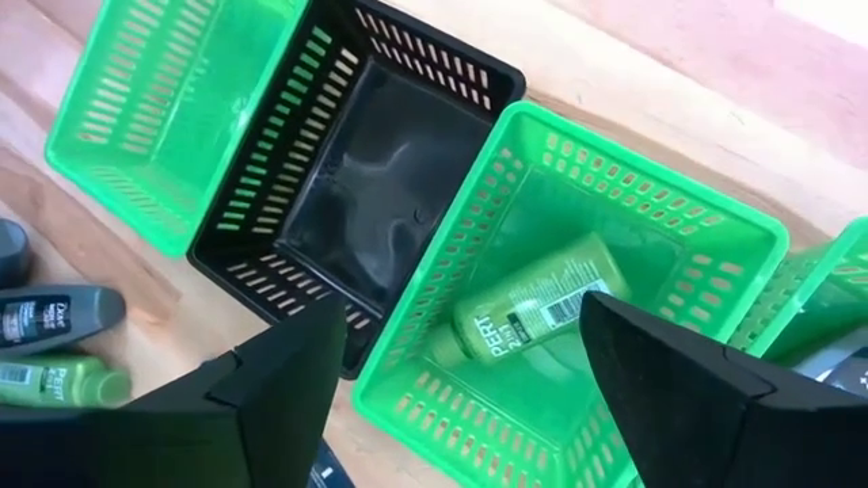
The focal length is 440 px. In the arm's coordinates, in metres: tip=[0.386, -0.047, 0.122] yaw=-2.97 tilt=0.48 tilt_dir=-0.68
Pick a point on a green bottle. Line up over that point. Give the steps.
Green bottle: pixel (536, 315)
Going straight down, the gripper lands at: (526, 281)
Gap right in the image ≈ 0.005 m
Gap up in the image ≈ -0.015 m
Image right, in the arm's axes = (cos(yaw), sin(yaw)) = (cos(-2.97), sin(-2.97)) = (-0.985, -0.171)
Image up, in the arm's axes = (-sin(yaw), cos(yaw)) = (0.171, -0.985)
Move = gap right × image right + gap up × image up = 0.005 × (-0.985, -0.171) + (-0.015) × (0.171, -0.985) = (-0.007, 0.014) m
New position = tip + move = (0.386, -0.047) + (-0.007, 0.014) = (0.379, -0.033) m
Length of the move = √((-0.007)² + 0.014²) = 0.016 m
Lined up to begin with (within 0.02 m)? 0.016 < 0.02, so yes
